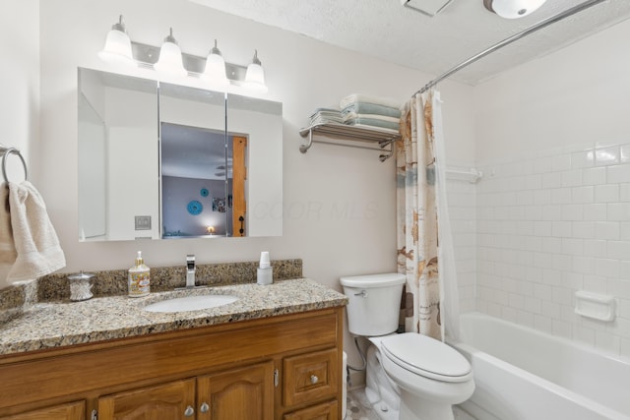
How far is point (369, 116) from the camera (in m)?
1.69
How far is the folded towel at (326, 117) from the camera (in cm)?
158.8
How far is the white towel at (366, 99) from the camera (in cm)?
171.4
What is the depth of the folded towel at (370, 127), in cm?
168.9
